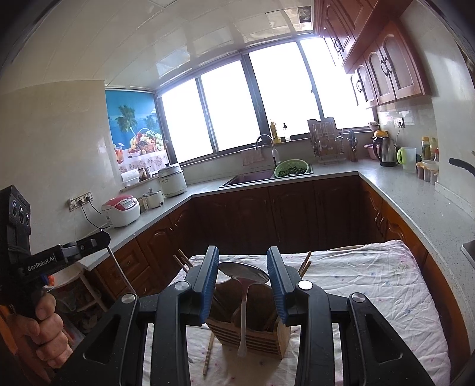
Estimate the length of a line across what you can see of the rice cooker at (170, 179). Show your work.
Real span ≈ 25.2 cm
Edges: (160, 182), (184, 176)
Apparent span = √((184 − 160)² + (182 − 176)²) = 25 px
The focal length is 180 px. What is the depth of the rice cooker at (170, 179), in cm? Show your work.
Distance = focal length × real span / apparent span = 180 × 25.2 / 25 = 181.4 cm
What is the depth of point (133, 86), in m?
1.712
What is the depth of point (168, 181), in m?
1.722
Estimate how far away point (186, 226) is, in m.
1.571
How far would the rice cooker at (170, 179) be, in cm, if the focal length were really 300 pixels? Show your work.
Distance = focal length × real span / apparent span = 300 × 25.2 / 25 = 302.4 cm
